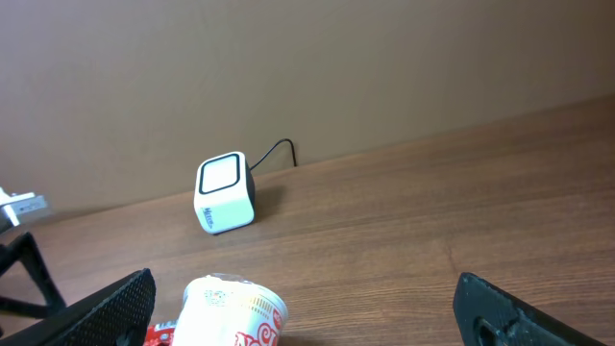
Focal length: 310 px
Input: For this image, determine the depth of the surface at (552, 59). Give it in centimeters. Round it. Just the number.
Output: 51
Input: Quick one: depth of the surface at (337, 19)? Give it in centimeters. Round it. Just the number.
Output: 51
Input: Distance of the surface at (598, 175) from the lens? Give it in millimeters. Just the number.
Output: 368
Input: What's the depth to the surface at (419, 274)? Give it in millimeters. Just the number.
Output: 316
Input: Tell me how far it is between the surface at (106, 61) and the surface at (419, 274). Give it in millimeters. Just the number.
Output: 637
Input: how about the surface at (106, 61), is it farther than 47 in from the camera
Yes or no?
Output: no
